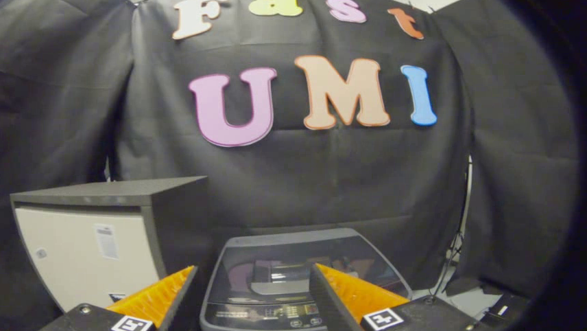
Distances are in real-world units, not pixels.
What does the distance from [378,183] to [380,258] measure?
0.297 m

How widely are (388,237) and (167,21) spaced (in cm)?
117.3

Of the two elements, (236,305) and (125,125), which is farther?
(125,125)

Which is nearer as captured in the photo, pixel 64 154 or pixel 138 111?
pixel 64 154

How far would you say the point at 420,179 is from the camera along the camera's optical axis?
690mm

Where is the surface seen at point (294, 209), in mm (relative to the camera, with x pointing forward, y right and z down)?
(627, 5, 141)

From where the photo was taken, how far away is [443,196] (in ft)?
2.321

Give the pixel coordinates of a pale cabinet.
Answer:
(86, 250)

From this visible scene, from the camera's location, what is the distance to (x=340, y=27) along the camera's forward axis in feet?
2.130

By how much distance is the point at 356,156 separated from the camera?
0.653m

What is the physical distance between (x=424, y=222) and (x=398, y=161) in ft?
0.930

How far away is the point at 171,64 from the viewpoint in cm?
57.4

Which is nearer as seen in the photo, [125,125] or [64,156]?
[64,156]

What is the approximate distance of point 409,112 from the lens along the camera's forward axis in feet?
2.242

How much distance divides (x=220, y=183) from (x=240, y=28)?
0.581 m

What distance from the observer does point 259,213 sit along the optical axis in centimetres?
61.1

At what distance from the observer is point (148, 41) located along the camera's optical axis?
55.8 cm

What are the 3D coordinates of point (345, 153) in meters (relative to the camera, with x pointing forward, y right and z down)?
(0.647, 0.155, -0.041)

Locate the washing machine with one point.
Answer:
[270,305]
